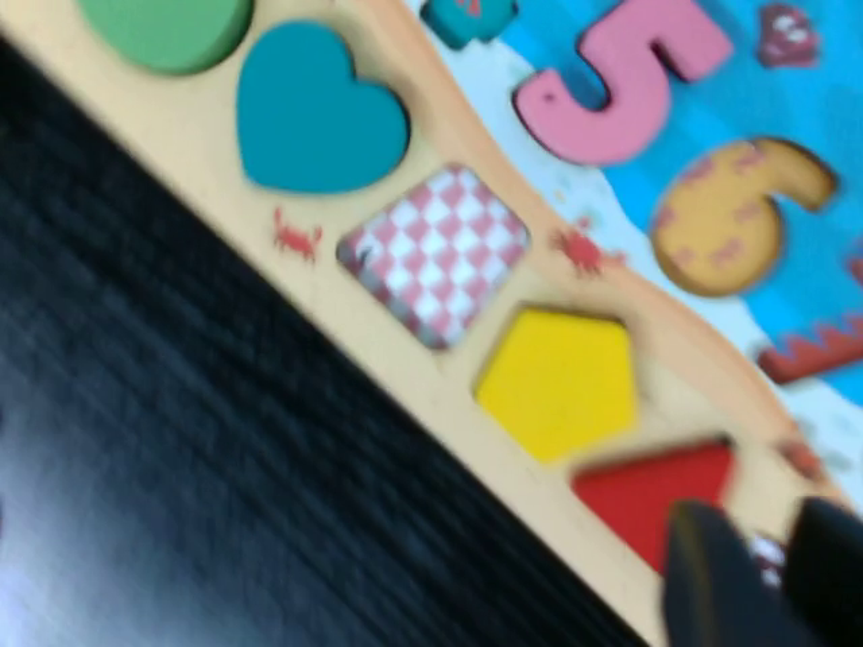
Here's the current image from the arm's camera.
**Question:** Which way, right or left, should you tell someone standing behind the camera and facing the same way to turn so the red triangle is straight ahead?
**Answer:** Right

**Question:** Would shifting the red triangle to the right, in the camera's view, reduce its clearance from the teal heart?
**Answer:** No

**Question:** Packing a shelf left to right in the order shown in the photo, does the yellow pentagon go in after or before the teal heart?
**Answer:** After

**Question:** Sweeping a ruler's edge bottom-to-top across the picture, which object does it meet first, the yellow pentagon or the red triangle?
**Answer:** The red triangle

